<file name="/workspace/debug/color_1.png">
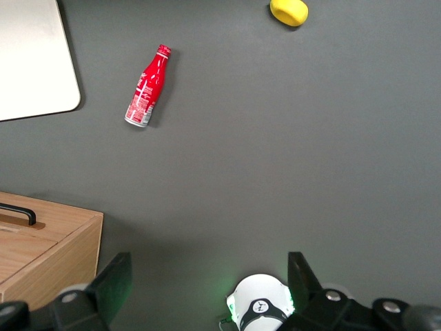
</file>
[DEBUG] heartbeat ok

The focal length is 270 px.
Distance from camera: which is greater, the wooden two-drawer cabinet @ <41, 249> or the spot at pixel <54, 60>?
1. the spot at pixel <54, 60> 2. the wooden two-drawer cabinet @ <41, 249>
1. the spot at pixel <54, 60>
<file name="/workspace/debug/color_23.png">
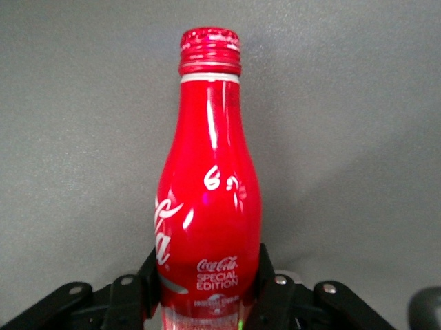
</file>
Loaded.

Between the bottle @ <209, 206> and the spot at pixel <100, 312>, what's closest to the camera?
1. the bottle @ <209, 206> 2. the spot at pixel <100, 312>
2. the spot at pixel <100, 312>
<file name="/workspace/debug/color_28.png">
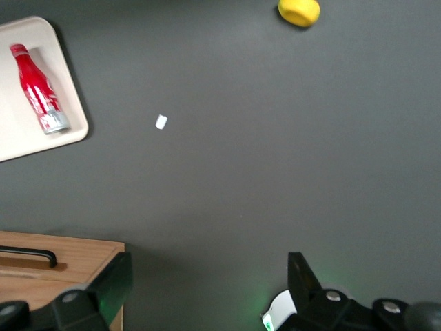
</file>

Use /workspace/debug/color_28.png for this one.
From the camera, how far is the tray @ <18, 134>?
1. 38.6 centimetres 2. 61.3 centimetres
2. 61.3 centimetres
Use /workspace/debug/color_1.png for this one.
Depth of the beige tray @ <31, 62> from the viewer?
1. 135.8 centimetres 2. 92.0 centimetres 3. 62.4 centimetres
3. 62.4 centimetres
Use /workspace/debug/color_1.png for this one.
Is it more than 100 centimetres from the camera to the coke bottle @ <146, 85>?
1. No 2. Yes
1. No
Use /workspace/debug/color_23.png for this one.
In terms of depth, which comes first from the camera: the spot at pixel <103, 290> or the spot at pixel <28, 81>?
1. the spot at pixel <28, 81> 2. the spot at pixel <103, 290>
2. the spot at pixel <103, 290>
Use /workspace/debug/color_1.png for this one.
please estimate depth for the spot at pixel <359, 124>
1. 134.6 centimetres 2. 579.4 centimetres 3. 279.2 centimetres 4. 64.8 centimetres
4. 64.8 centimetres
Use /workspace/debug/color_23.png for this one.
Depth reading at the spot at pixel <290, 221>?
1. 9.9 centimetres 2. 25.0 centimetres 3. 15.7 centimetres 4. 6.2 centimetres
3. 15.7 centimetres
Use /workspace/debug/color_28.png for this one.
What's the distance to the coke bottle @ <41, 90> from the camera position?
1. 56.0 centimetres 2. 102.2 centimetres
1. 56.0 centimetres
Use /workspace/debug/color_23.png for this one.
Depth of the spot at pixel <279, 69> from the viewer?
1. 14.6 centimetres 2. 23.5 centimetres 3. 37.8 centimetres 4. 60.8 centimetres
1. 14.6 centimetres
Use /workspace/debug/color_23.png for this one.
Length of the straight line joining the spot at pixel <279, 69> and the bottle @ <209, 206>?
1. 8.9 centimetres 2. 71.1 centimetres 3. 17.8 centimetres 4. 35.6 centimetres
1. 8.9 centimetres
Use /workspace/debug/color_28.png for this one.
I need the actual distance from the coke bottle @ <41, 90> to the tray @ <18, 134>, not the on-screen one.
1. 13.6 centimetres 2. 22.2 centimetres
1. 13.6 centimetres
